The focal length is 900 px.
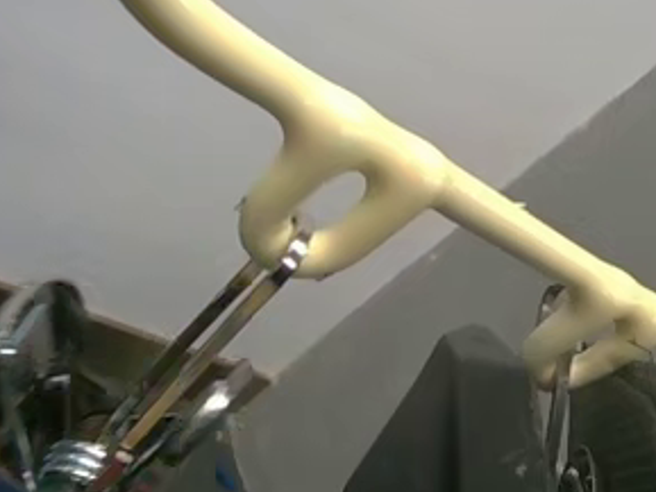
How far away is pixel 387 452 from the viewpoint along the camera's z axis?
77 mm

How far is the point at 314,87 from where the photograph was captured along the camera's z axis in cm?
8.3

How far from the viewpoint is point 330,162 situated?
84 mm

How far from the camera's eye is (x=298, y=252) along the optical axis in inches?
3.52

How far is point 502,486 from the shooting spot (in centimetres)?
6.5

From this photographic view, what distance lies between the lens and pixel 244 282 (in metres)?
0.10

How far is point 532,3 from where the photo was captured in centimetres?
79.2

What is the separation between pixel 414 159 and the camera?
8.4 centimetres
